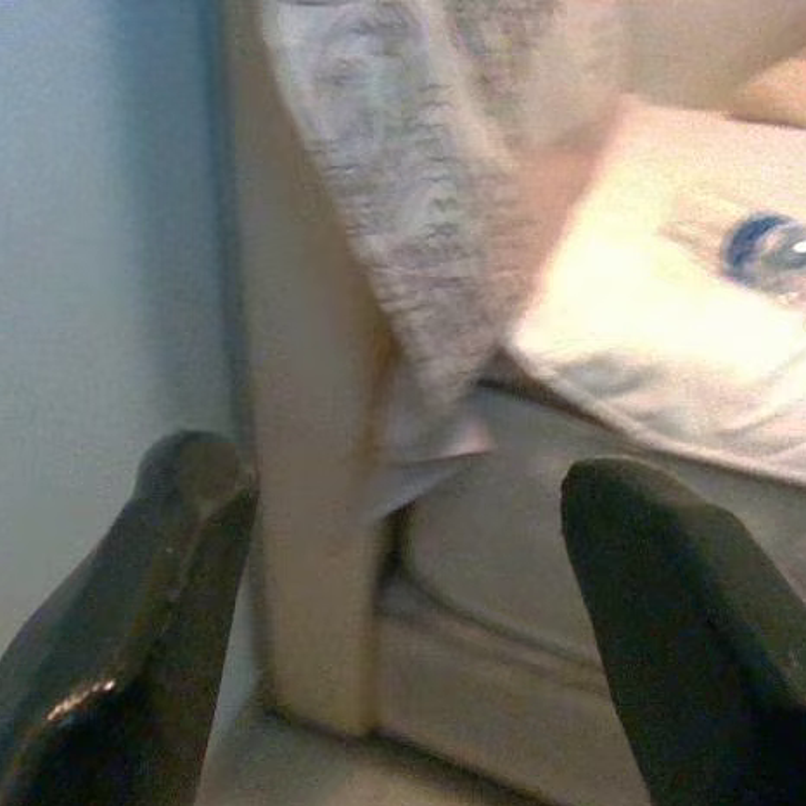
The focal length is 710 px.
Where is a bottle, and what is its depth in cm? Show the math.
Position in the image: (770, 251)
Opposite edges: (752, 287), (784, 214)
Apparent size = sqrt((784 - 752)^2 + (287 - 214)^2) = 80 px
Actual size: about 6.8 cm
Depth = focal length * actual size / apparent size = 710 * 6.8 / 80 = 60.4 cm
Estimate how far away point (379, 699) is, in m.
0.849
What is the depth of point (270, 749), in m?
0.875
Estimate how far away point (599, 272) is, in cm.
66.0
